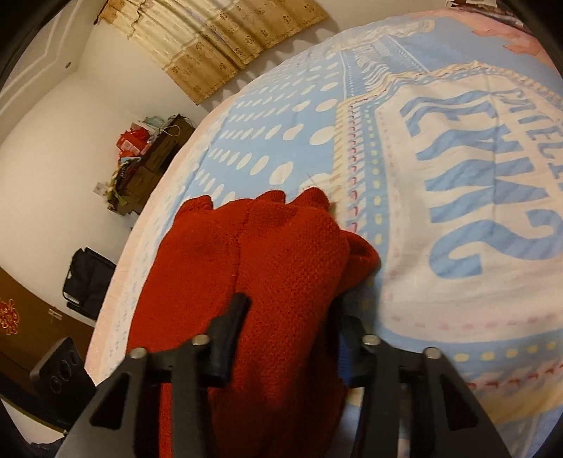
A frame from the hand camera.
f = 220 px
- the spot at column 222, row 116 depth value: 61.8 cm
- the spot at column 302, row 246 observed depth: 9.4 cm
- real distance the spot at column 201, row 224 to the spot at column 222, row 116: 63.2 cm
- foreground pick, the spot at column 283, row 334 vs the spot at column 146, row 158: The spot at column 283, row 334
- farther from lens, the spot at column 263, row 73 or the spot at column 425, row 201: The spot at column 263, row 73
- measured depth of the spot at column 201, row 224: 15.5 cm
